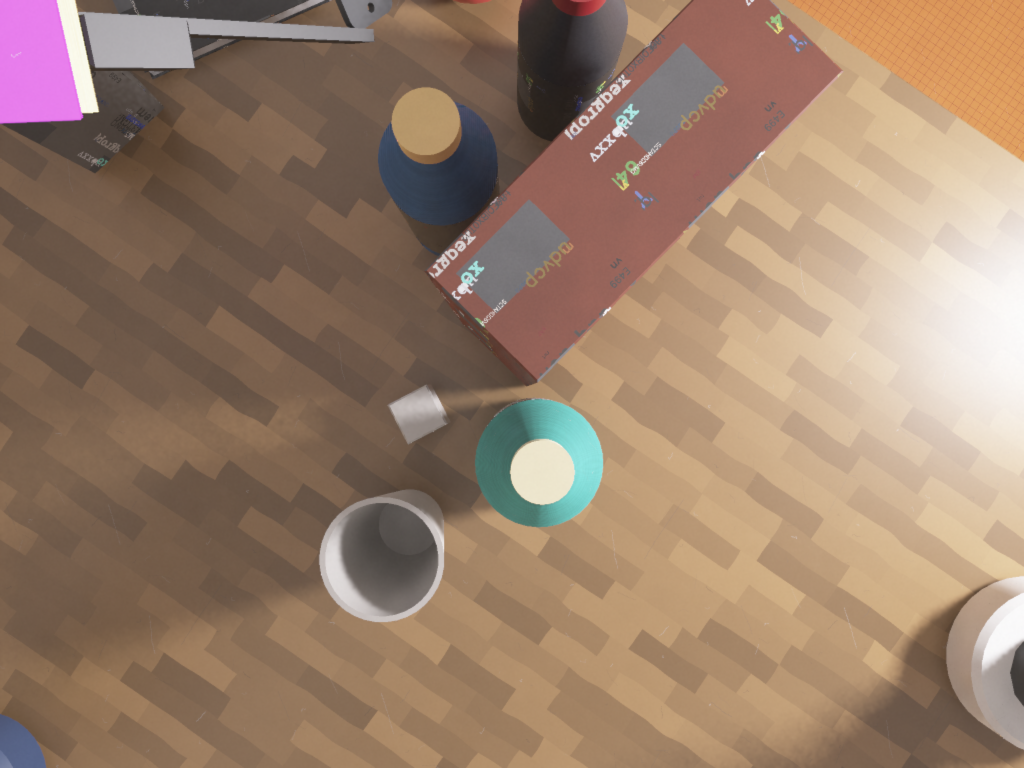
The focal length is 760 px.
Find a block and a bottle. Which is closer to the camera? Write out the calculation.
Block: pixel (419, 413), depth ≈ 47.7 cm
Bottle: pixel (538, 462), depth ≈ 35.5 cm
Comparison: 35.5 < 47.7
Closer: bottle
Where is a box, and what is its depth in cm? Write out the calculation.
Location: (628, 178)
Edges: (574, 119), (686, 230)
Apparent span = √((686 - 574)² + (230 - 119)²) = 158 px
True span ≈ 6.0 cm
Depth = focal length · true span / apparent span = 760 · 6.0 / 158 = 28.9 cm
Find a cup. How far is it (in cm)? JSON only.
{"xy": [384, 555], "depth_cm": 48.4}
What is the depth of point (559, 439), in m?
0.376
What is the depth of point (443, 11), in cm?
50.8
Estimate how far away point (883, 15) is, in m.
1.125
